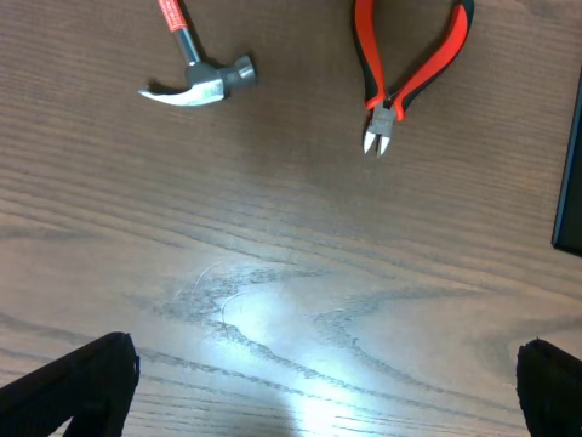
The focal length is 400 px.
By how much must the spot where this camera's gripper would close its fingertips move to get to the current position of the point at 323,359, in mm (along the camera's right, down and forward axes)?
(13, 60, 165)

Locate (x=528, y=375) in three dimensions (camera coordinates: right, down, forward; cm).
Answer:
(5.5, 3.7, 8.6)

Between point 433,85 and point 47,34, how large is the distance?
23.1cm

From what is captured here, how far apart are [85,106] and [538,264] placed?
30.4cm

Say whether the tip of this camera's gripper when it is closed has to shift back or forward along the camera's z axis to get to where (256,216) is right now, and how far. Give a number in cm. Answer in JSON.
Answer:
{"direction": "forward", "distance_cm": 15.6}

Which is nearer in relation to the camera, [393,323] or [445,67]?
[445,67]

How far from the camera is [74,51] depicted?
0.795 ft

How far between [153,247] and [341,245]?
0.118 m

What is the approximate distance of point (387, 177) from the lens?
0.246 metres

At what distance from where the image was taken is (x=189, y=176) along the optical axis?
249 millimetres

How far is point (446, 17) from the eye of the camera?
0.766 feet

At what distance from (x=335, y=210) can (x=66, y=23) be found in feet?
0.629

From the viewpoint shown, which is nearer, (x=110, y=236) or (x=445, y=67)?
(x=445, y=67)

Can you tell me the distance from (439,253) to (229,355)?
0.152m

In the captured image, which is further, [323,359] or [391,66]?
[323,359]

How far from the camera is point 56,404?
7.3cm

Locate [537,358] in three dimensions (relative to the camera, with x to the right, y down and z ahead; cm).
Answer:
(5.5, 3.1, 8.2)

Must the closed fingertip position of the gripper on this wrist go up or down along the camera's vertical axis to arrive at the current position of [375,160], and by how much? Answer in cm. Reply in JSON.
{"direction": "up", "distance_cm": 7.0}

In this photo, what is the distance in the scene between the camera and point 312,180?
247 millimetres

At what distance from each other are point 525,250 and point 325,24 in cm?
19.4

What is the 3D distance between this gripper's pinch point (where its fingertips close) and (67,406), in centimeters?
5.3

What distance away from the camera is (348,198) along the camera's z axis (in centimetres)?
24.8

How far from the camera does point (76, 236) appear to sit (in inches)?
10.04

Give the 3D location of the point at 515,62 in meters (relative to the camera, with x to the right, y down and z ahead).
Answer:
(0.142, -0.099, 0.235)

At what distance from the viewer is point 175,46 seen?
240 millimetres
